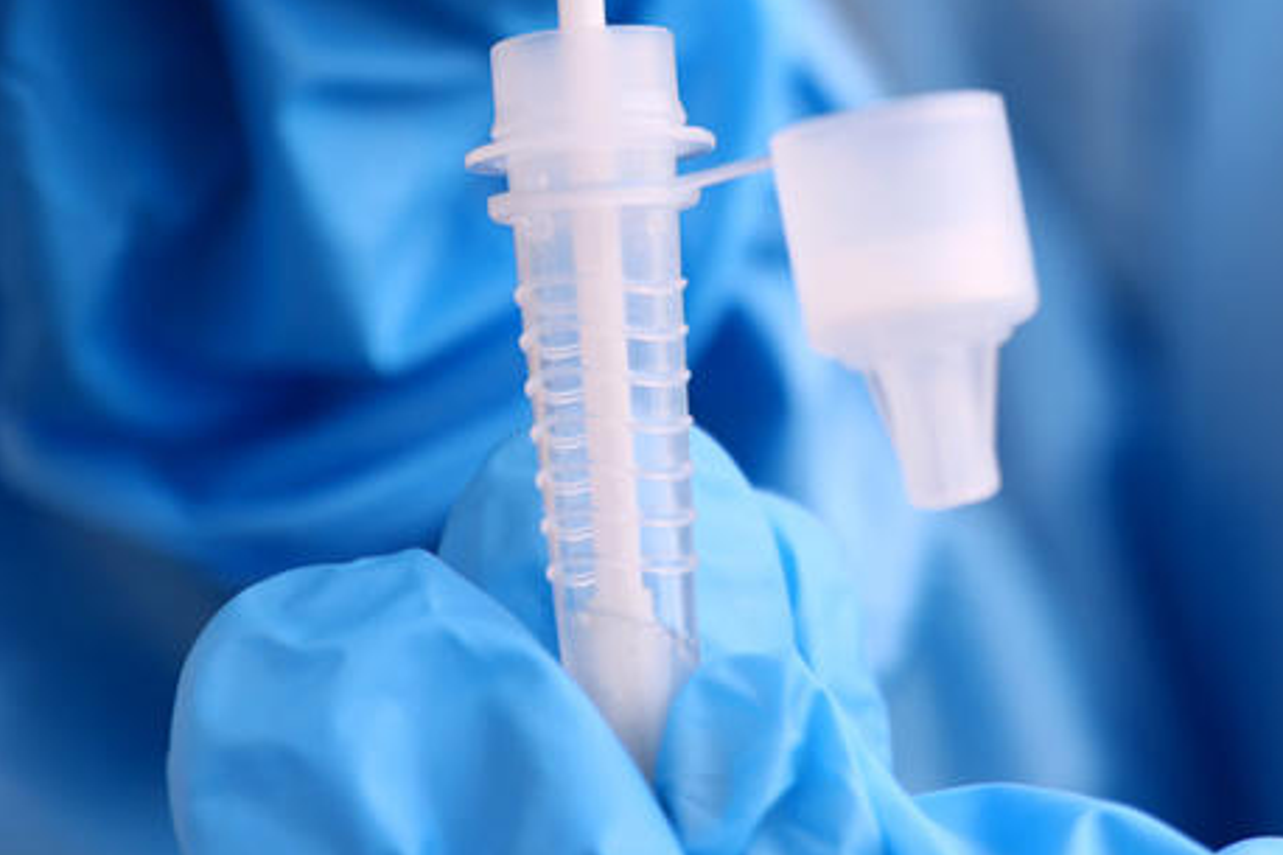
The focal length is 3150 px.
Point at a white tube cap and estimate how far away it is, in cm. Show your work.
Location: (914, 273)
Opposite edges: (881, 105), (959, 503)
Apparent size = sqrt((959 - 881)^2 + (503 - 105)^2) = 406 px
Real size ≈ 2.4 cm
Depth = focal length * real size / apparent size = 3150 * 2.4 / 406 = 18.6 cm
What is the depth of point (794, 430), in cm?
25.8
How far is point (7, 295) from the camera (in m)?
0.236
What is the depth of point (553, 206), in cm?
19.0
